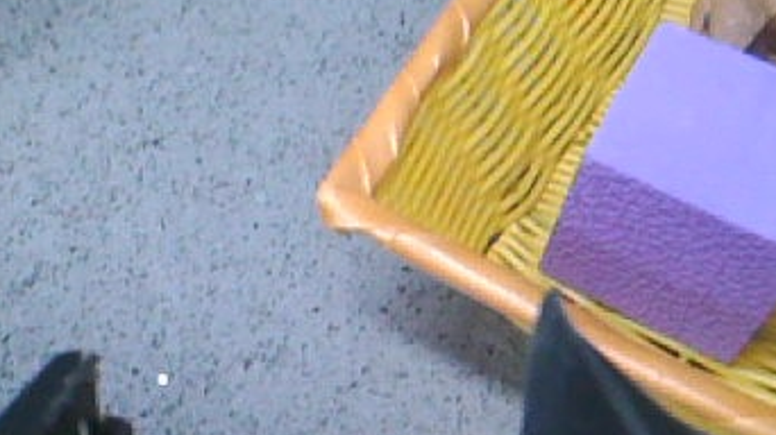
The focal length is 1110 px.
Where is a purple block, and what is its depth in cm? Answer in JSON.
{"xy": [690, 225], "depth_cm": 28.9}
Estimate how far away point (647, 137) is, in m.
0.297
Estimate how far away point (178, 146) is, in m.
0.394
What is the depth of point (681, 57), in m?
0.315
